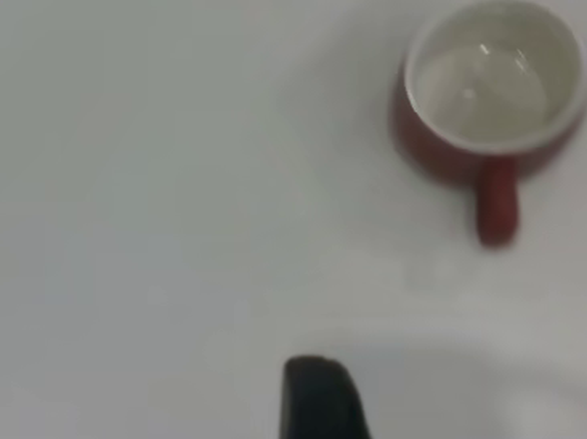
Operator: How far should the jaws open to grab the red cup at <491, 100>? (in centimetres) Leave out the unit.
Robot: 8.4
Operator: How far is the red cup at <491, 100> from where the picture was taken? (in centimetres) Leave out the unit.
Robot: 51.7
